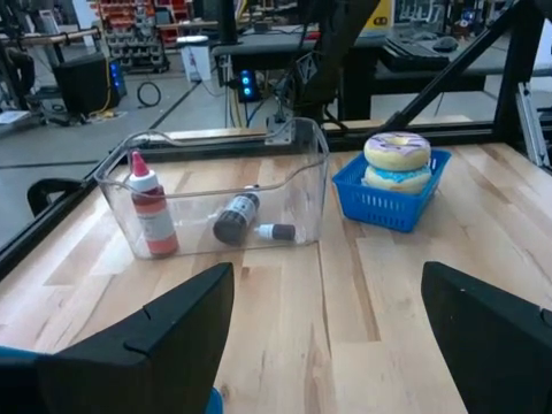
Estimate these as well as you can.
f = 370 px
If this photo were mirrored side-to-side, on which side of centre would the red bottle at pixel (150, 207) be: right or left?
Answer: Right
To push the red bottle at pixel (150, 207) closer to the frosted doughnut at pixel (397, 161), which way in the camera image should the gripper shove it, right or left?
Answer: Right
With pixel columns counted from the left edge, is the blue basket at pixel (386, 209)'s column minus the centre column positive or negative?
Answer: Positive
